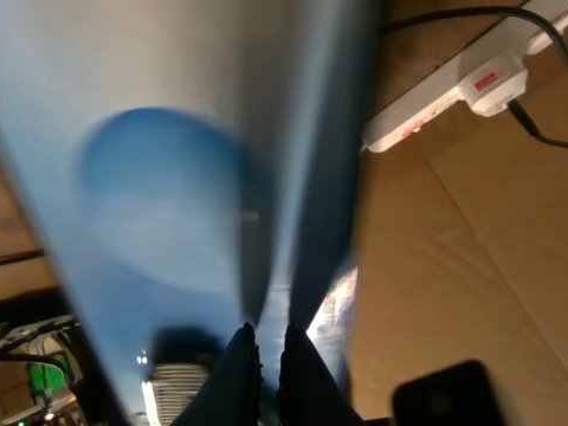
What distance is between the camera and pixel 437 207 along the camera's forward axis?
76.9 cm

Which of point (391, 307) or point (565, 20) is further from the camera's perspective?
point (391, 307)

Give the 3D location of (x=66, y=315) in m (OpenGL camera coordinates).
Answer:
(-0.233, -0.110, -0.403)

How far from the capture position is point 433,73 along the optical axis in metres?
0.359

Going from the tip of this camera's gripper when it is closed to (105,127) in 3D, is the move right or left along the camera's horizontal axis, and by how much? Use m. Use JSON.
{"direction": "left", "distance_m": 0.075}

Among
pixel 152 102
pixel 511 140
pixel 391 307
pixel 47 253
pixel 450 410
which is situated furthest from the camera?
pixel 391 307

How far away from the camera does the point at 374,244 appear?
824 millimetres

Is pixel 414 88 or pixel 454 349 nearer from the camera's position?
pixel 414 88

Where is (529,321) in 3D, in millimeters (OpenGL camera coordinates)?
(437, -193, -691)

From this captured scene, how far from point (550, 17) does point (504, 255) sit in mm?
496

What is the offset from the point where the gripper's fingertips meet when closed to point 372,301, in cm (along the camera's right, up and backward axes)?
(19.1, -15.4, -72.8)

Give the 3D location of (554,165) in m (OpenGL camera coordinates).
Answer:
(0.473, 0.084, -0.679)

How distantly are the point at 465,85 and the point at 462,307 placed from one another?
1.739 ft

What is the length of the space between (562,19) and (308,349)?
380 mm

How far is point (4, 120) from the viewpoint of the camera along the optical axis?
0.158 metres

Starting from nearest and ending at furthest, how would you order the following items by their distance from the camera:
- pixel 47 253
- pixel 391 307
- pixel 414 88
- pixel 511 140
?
pixel 47 253 → pixel 414 88 → pixel 511 140 → pixel 391 307

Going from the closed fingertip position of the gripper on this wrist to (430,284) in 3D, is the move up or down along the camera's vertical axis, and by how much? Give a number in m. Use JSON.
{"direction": "down", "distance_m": 0.109}

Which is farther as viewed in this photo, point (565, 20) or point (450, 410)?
point (565, 20)

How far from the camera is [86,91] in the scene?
155 mm

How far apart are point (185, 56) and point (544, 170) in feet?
2.388

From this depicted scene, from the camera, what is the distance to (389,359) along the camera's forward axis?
2.637 ft

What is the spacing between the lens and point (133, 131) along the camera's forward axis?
0.169 metres

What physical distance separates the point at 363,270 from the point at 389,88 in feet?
1.792

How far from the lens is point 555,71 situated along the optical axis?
62.7cm

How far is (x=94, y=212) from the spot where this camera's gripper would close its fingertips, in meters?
0.127

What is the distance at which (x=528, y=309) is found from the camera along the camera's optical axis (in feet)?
2.270

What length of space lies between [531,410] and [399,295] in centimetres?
29.3
